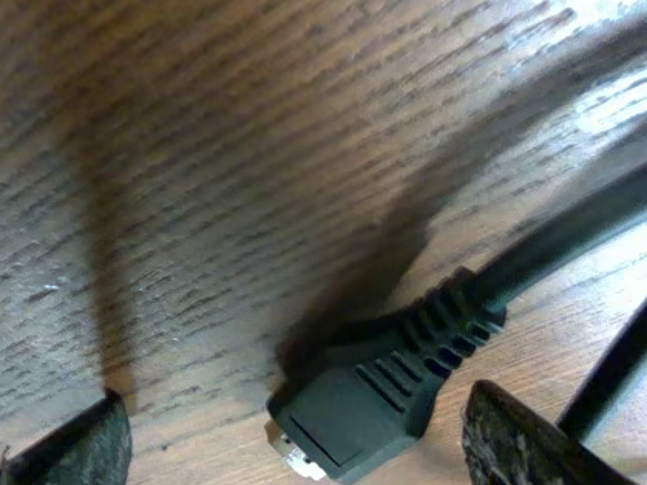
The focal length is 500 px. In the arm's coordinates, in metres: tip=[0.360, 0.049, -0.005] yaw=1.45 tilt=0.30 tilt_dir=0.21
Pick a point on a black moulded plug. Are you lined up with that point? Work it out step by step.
Black moulded plug: at (366, 399)
Where the gripper would land: (297, 433)
Offset right in the image ≈ 0.011 m
Offset up in the image ≈ 0.015 m
Image right, in the arm's axes = (cos(yaw), sin(yaw)) = (cos(1.45), sin(1.45)) = (0.121, 0.993)
Image up, in the arm's axes = (-sin(yaw), cos(yaw)) = (-0.993, 0.121)
Move = offset right × image right + offset up × image up = 0.011 × (0.121, 0.993) + 0.015 × (-0.993, 0.121) = (-0.014, 0.013) m
Target = tip + move = (0.360, 0.049) + (-0.014, 0.013) = (0.346, 0.062) m
Distance to move = √((-0.014)² + 0.013²) = 0.019 m
Lined up (within 0.02 m)? 0.019 < 0.02, so yes
